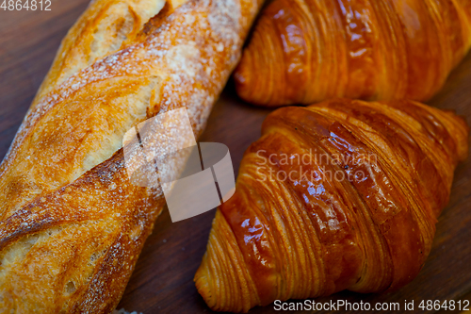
The croissant at 332,203, length end to end? Roughly 0.140 m.
Camera distance of the croissant at 332,203? Roughly 0.235 m.
